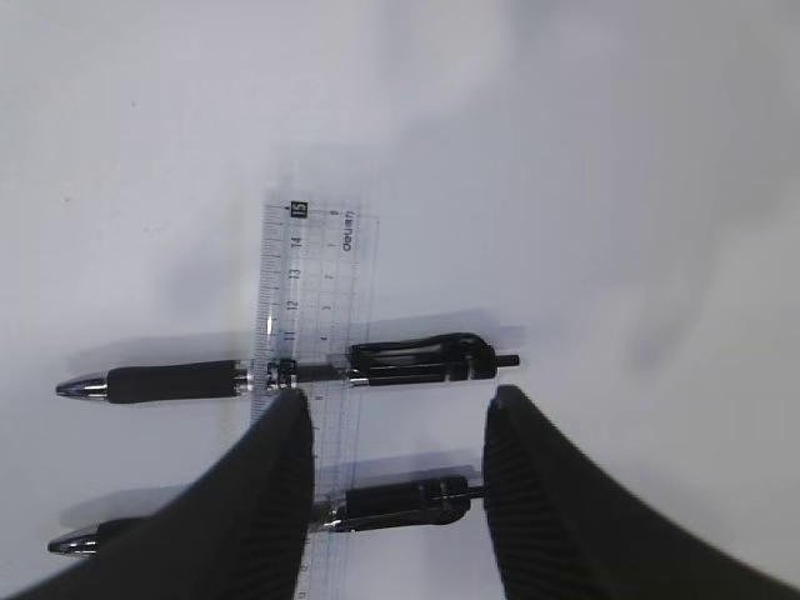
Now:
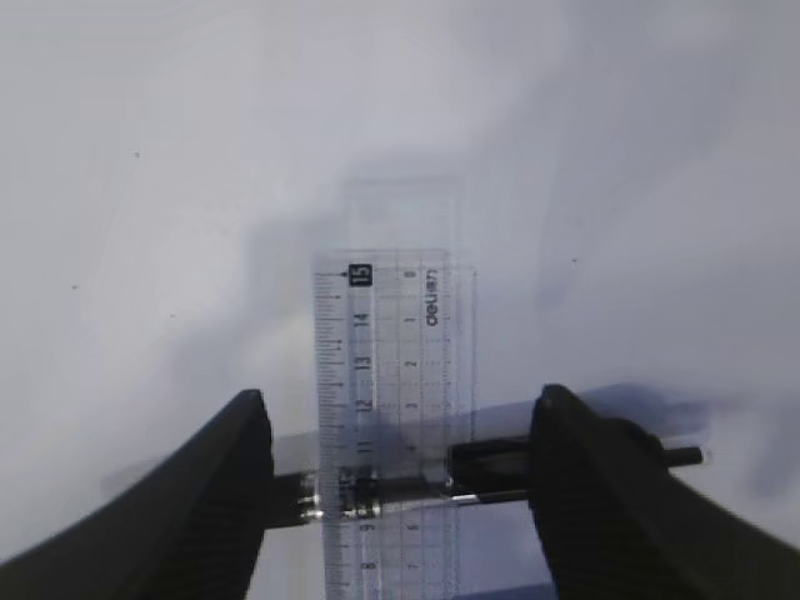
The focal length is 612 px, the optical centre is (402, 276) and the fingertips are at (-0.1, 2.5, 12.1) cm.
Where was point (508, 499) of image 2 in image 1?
[391, 383]
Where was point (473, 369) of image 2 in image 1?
[371, 291]
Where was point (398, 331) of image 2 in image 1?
[322, 253]
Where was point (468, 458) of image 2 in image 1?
[364, 352]
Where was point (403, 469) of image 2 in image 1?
[315, 357]
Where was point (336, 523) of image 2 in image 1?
[263, 393]
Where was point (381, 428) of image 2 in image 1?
[303, 322]
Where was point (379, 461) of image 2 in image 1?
[298, 349]
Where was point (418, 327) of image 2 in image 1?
[336, 251]
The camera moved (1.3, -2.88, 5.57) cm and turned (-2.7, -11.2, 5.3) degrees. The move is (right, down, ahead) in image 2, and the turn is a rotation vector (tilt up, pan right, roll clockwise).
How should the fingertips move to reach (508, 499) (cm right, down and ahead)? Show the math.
In image 1: (391, 383)
Lens distortion: small
Corrected for the turn = (391, 383) rotated by (2.7, 11.2, -5.3) degrees = (520, 350)
Parallax in y = 350 - 499 = -149 px
Pixels from centre = 350 - 276 = 74 px
Depth = (focal length * move down - pixels from centre * move ahead) / parallax = (612 * (-2.88) - 74 * 5.57) / (-149) = (-1762.56 - 412.18) / (-149) = -2174.74 / (-149) = 14.6 cm
Right of the camera = (x - centre x) * depth / focal length = (508 - 402) * 14.6 / 612 = 2.5 cm
Down from the camera = (y - centre y) * depth / focal length = (499 - 276) * 14.6 / 612 = 5.3 cm
Offset = (right, down, depth) - fingertips = (2.5, 5.3, 14.6) - (-0.1, 2.5, 12.1) = (2.6, 2.8, 2.5) cm
Between the fingers? no
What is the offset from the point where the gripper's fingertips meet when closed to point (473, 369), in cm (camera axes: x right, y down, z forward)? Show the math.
In image 1: (371, 291)
Lens distortion: small
Corrected for the turn = (371, 291) rotated by (2.7, 11.2, -5.3) degrees = (491, 259)
Parallax in y = 259 - 369 = -110 px
Pixels from centre = 259 - 276 = -17 px
Depth = (focal length * move down - pixels from centre * move ahead) / parallax = (612 * (-2.88) - (-17) * 5.57) / (-110) = (-1762.56 - (-94.69)) / (-110) = -1667.87 / (-110) = 15.2 cm
Right of the camera = (x - centre x) * depth / focal length = (473 - 402) * 15.2 / 612 = 1.8 cm
Down from the camera = (y - centre y) * depth / focal length = (369 - 276) * 15.2 / 612 = 2.3 cm
Offset = (right, down, depth) - fingertips = (1.8, 2.3, 15.2) - (-0.1, 2.5, 12.1) = (1.9, -0.2, 3.1) cm
Between the fingers? no
